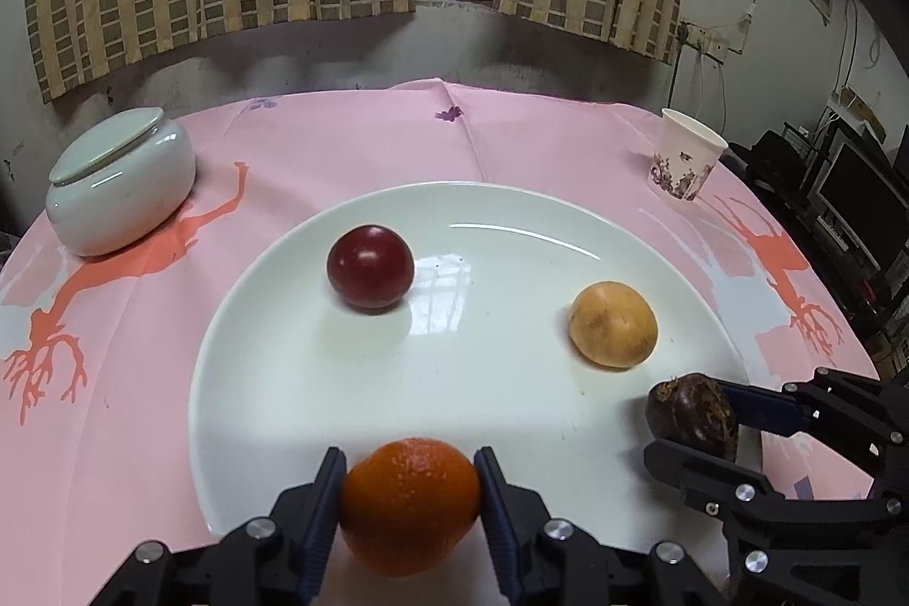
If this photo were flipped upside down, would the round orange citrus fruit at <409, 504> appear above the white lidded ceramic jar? yes
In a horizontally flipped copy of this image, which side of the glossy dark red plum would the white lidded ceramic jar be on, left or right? right
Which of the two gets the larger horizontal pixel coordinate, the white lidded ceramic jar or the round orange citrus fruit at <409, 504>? the round orange citrus fruit
